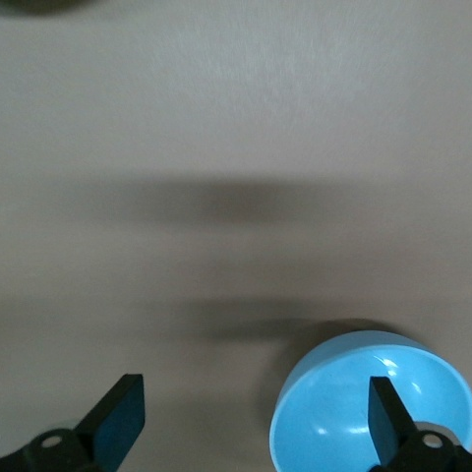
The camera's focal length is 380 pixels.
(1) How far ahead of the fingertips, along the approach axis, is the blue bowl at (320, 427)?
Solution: 116 millimetres
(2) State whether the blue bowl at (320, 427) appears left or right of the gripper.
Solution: right
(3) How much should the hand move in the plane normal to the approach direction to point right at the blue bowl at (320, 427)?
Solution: 39 millimetres right, 90 millimetres down
